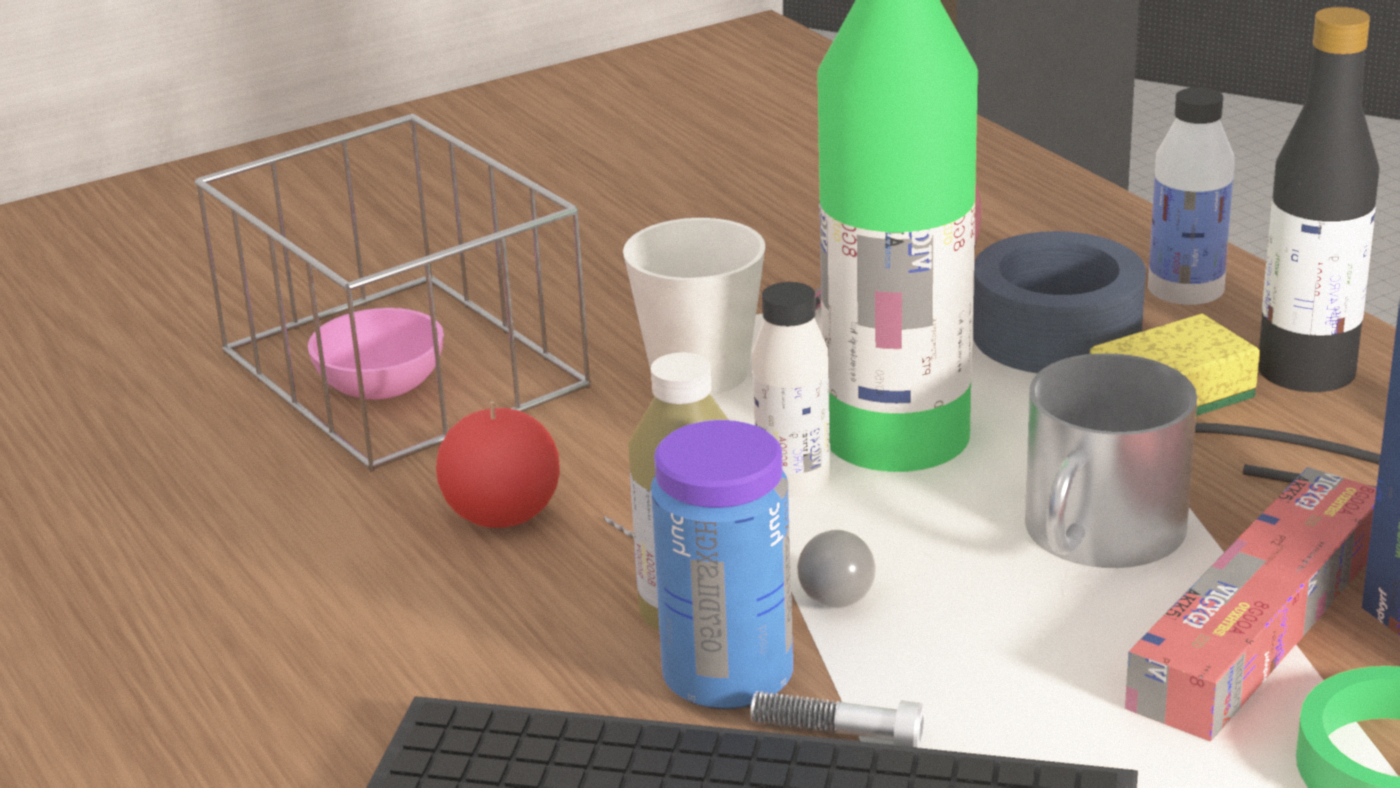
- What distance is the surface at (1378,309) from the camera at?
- approximately 3.08 metres
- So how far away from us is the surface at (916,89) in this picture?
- approximately 1.23 metres
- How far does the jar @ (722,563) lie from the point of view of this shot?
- approximately 1.10 metres
